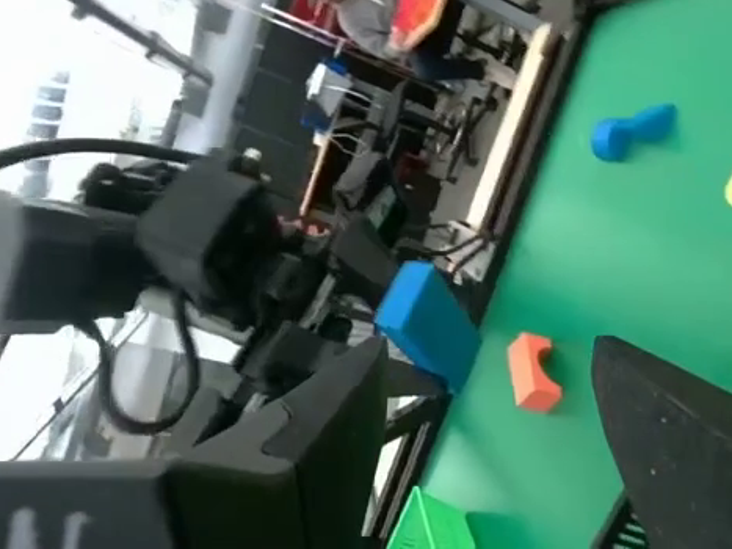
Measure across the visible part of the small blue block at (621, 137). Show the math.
Actual size ≈ 7.1 cm
Endpoints: (592, 146), (672, 124)
Size in pixels = √((672 − 592)² + (146 − 124)²) = 83 px
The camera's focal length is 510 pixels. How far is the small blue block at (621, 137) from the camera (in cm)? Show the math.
Depth = focal length × actual size / size in pixels = 510 × 7.1 / 83 = 43.6 cm
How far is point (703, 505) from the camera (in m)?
0.07
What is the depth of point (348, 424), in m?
0.07
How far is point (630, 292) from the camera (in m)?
0.39
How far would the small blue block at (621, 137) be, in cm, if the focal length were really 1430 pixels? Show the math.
Depth = focal length × actual size / size in pixels = 1430 × 7.1 / 83 = 122.3 cm
